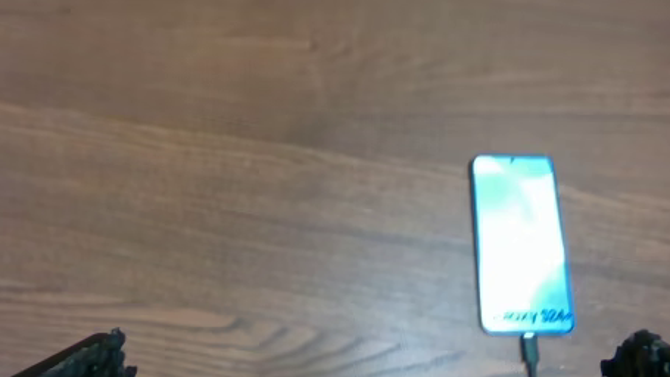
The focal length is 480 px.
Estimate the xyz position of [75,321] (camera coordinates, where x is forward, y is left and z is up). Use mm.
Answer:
(398, 212, -109)

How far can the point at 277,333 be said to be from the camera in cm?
39.0

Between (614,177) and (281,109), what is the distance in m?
0.322

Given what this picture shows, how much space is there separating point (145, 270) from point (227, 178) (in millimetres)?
105

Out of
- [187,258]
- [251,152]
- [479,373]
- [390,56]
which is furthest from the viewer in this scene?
[390,56]

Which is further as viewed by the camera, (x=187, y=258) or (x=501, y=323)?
(x=187, y=258)

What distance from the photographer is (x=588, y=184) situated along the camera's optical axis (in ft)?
1.418

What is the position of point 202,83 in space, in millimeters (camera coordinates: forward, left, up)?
(483, 131, 105)

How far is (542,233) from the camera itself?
40.9cm

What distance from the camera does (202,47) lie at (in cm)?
49.9

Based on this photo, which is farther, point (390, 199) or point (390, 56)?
point (390, 56)

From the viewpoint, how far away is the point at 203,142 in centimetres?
45.8

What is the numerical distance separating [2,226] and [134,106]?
156 mm

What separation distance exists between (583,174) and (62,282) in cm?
47.3

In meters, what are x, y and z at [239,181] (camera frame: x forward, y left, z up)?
(0.441, 0.087, 0.006)

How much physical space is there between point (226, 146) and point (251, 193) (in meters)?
0.055

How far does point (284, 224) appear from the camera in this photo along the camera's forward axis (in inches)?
16.73

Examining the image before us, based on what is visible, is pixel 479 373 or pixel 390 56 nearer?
pixel 479 373

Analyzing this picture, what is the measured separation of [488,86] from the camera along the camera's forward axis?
1.557 feet

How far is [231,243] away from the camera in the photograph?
1.377 ft

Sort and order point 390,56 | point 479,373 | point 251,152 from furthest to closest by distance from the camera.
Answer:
1. point 390,56
2. point 251,152
3. point 479,373

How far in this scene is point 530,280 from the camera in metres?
0.394

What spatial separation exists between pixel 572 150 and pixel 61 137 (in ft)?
1.595
